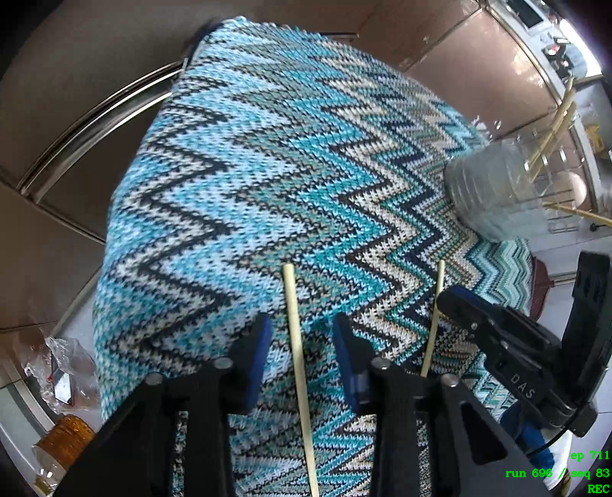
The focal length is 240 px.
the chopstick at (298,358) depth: 0.126 m
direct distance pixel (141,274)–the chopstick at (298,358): 0.099 m
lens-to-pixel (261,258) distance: 0.129 m
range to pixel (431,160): 0.199 m
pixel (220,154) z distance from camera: 0.127 m
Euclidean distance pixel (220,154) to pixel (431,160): 0.198 m
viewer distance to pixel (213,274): 0.118 m
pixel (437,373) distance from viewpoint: 0.168 m
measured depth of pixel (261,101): 0.142 m
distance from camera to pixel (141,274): 0.103 m
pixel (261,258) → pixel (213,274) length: 0.028 m
